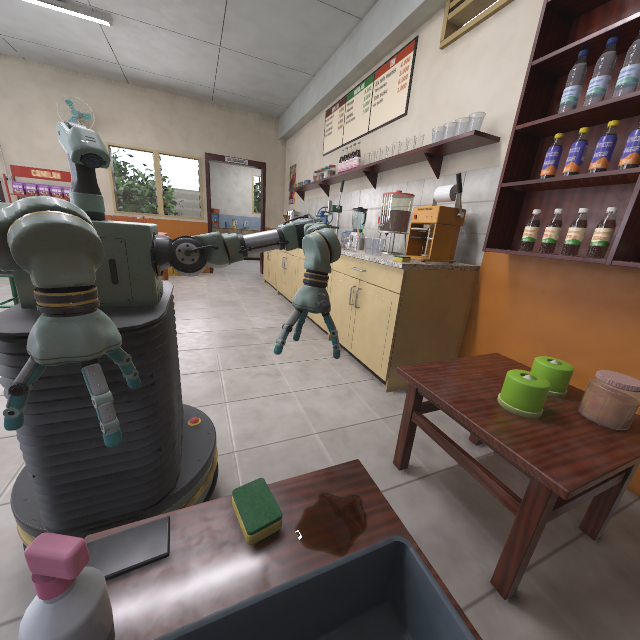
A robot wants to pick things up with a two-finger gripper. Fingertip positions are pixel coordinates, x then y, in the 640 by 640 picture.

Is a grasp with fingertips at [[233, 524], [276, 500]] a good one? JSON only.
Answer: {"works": true}

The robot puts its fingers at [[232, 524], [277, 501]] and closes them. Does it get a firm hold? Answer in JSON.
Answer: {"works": true}

